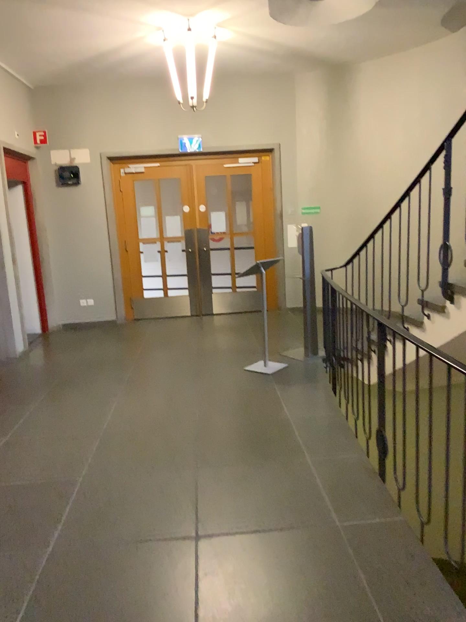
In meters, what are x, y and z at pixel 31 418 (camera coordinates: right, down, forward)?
(-1.59, 0.90, 4.10)

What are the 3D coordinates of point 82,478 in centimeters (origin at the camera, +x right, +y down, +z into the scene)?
(-90, 105, 309)

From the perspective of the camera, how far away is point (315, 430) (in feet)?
11.8

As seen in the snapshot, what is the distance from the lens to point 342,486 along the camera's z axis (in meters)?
2.84

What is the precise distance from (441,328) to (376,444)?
108 centimetres

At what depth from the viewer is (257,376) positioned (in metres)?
4.84

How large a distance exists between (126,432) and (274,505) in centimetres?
142

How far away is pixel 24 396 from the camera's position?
4.60 m

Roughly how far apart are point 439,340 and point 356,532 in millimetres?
1612

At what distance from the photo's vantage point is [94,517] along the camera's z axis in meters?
2.68

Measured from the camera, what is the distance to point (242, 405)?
4117 mm

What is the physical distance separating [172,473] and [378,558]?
131 centimetres

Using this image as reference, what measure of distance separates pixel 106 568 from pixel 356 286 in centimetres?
336

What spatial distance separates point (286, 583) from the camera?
212cm

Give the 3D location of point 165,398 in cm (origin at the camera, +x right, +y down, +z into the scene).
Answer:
(-57, 80, 436)

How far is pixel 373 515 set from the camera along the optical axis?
8.37 ft

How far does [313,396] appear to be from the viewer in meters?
4.28

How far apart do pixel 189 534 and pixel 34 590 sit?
2.33ft
